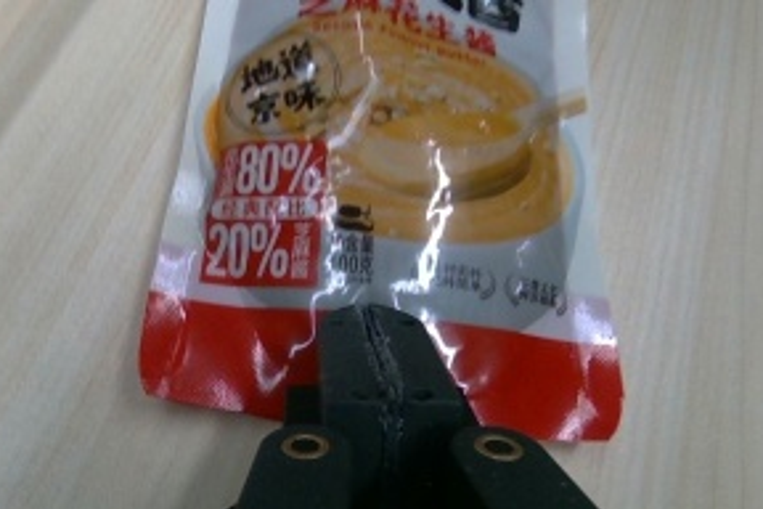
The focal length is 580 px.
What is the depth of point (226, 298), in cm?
11.0
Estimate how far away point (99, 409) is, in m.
0.108
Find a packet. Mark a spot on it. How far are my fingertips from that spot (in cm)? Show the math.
Where the fingertips would meet: at (364, 356), depth ≈ 11.4 cm
Packet: at (382, 181), depth ≈ 11.1 cm
Ahead = object depth − fingertip depth = 11.1 − 11.4 = -0.3 cm
Right of the fingertips ≈ 0.3 cm
Down from the fingertips ≈ -3.4 cm
Total distance = √(ahead² + right² + down²) = √((-0.3)² + 0.3² + (-3.4)²) = 3.4 cm
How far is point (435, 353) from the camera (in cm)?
8.4
